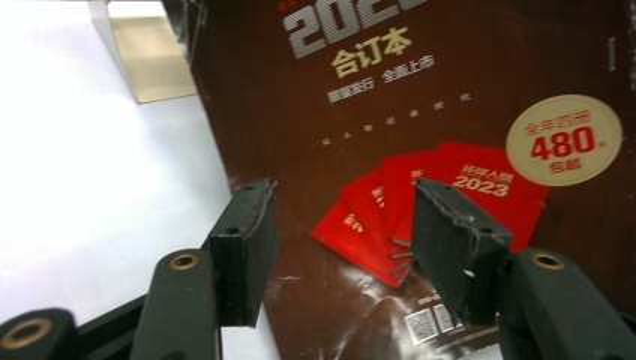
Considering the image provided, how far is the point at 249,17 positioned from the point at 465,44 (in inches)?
4.87

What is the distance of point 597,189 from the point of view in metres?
0.161

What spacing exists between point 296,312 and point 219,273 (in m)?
0.130

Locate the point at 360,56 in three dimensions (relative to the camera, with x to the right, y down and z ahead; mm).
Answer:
(24, -70, 183)

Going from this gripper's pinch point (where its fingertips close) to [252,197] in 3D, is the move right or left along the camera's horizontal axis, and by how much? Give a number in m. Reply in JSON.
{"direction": "left", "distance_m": 0.028}

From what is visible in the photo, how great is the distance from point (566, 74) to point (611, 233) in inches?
3.24

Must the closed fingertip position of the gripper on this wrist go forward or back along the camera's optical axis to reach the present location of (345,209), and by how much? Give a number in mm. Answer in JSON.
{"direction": "forward", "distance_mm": 88}

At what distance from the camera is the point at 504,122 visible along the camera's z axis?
0.171 meters

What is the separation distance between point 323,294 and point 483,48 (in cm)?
16.2

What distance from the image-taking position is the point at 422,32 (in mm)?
171

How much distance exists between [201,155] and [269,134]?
0.067 meters

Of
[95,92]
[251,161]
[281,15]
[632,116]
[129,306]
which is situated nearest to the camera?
[129,306]

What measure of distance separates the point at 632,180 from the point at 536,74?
0.068 metres

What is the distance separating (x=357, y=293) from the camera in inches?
7.62

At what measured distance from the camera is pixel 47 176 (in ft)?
0.659

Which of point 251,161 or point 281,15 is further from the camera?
point 251,161

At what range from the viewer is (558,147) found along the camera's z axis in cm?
16.4

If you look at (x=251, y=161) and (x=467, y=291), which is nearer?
(x=467, y=291)

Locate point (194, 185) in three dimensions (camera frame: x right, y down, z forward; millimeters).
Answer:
(-86, 3, 226)

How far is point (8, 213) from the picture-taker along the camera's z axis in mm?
181

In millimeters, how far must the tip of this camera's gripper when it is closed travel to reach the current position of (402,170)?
89

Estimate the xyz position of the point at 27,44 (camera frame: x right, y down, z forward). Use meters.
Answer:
(-0.242, -0.114, 0.270)

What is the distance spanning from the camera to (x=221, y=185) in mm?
233

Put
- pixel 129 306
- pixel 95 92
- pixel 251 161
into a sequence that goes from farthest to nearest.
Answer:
pixel 95 92 > pixel 251 161 > pixel 129 306

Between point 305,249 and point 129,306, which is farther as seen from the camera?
point 305,249

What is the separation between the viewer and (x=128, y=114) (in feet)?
0.820

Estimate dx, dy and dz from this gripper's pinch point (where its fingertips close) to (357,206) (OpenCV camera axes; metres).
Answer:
(0.015, 0.008, 0.086)
